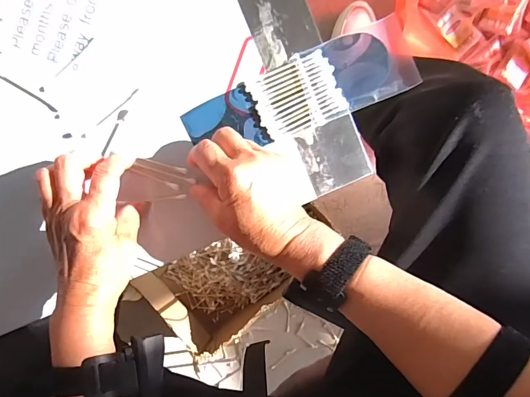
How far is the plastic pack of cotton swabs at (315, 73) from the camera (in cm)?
35.2
